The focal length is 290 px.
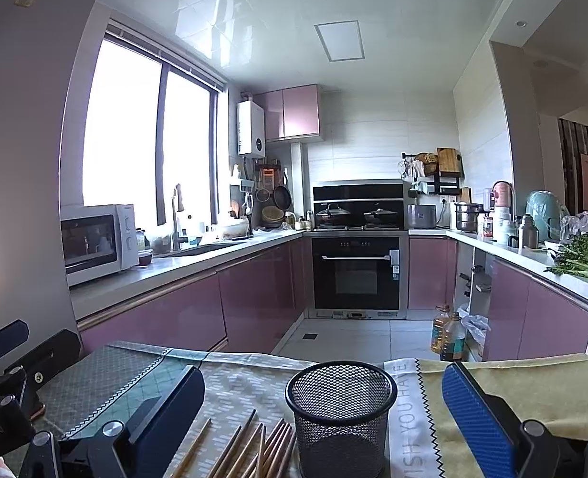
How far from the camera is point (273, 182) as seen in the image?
9.686ft

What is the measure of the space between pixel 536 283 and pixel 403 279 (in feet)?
5.27

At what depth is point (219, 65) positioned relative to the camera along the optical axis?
2.12 metres

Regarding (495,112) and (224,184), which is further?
(224,184)

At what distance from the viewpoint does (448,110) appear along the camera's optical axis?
8.217 ft

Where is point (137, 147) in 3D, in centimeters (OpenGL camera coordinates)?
(-98.2, 60.7, -159.5)

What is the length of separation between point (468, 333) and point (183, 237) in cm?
184.0

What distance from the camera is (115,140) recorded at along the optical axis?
140.5 centimetres

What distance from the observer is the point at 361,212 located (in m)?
2.61

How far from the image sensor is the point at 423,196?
8.714ft

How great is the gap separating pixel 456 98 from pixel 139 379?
321.0 centimetres

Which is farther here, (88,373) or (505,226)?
(505,226)

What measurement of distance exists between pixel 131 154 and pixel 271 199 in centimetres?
161.7

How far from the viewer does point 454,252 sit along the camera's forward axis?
2096 millimetres

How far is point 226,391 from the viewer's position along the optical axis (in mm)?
357

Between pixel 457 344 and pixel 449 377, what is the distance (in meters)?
1.81

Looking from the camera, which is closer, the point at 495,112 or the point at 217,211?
the point at 495,112

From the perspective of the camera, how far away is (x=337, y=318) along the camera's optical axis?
2.51 metres

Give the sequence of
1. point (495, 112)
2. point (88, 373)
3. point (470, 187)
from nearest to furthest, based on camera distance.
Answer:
point (88, 373) → point (495, 112) → point (470, 187)

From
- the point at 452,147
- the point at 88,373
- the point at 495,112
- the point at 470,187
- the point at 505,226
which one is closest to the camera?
the point at 88,373

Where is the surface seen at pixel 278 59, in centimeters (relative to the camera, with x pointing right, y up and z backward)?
(-16.2, 151.4, -213.2)

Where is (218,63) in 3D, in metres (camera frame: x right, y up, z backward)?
(-0.649, 1.491, -2.087)

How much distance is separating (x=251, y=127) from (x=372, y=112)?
3.975ft
